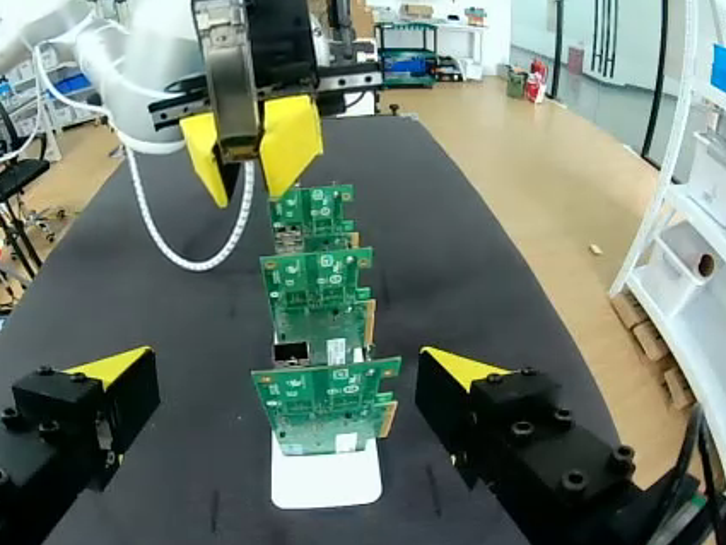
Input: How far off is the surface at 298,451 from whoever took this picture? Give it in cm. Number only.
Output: 21.9
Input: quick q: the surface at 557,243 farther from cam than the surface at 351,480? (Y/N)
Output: Y.
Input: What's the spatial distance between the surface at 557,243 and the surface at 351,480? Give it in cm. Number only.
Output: 172.3
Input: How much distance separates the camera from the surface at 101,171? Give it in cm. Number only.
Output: 228.2
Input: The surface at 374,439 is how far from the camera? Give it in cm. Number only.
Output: 26.2
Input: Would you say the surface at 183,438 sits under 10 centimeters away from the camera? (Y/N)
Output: N.
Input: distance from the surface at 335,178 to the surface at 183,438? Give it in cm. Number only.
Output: 44.7
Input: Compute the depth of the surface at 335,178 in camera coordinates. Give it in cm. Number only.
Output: 57.1
